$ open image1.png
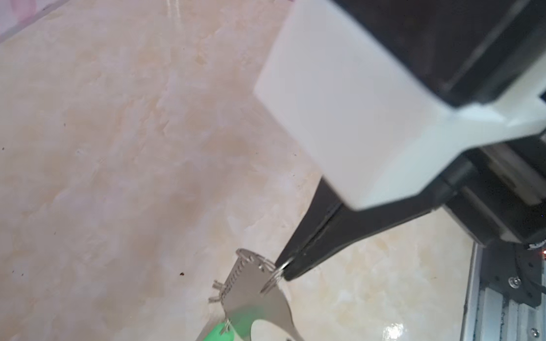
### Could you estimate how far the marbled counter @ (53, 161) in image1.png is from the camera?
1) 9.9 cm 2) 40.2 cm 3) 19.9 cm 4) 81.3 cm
2) 40.2 cm

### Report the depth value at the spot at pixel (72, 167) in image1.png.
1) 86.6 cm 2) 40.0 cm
2) 40.0 cm

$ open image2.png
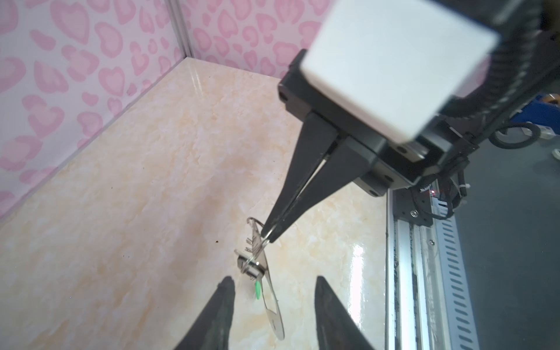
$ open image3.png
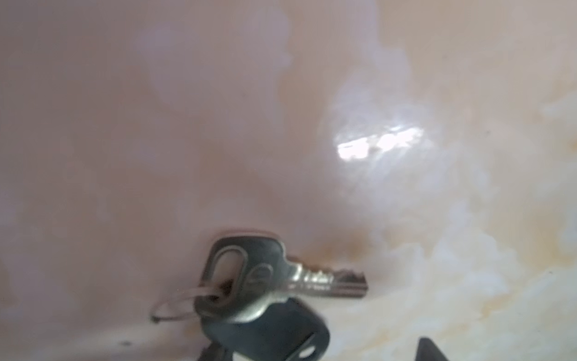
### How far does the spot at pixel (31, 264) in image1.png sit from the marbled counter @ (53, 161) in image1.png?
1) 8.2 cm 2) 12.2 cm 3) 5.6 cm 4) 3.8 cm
2) 12.2 cm

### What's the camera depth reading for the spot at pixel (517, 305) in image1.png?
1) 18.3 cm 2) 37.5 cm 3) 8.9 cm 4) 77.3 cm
2) 37.5 cm

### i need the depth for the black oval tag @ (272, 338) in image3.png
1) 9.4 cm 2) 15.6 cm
1) 9.4 cm

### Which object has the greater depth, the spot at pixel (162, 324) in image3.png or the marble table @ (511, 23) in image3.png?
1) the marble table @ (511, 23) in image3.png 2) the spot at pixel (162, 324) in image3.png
2) the spot at pixel (162, 324) in image3.png

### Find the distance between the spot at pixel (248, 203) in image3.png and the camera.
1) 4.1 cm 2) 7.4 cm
2) 7.4 cm

